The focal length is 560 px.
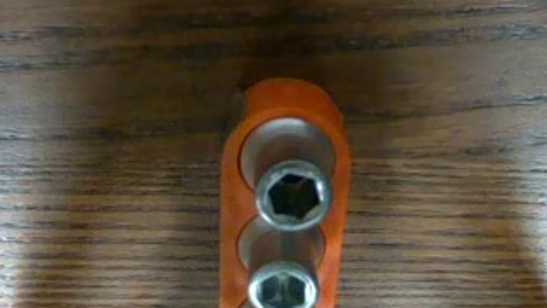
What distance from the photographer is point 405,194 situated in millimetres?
83

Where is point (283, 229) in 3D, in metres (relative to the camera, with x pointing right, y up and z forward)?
(0.001, -0.008, 0.061)

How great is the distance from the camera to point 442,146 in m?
0.080

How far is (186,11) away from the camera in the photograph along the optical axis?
7.3 cm

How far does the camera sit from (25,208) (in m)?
0.085

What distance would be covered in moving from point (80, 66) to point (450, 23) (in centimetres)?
4.9

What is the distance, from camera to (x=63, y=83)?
0.077 meters

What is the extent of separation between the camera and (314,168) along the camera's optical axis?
0.197 feet

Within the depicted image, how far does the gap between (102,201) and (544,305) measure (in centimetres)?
7.4

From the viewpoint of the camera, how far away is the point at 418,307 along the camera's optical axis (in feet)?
0.302

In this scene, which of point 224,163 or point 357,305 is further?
point 357,305

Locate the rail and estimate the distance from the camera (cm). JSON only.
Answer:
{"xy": [331, 253], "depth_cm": 7.4}

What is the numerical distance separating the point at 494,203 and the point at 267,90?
0.040 metres

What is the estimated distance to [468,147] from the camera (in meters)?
0.080

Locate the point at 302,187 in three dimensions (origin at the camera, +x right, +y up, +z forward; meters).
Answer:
(0.003, -0.004, 0.062)
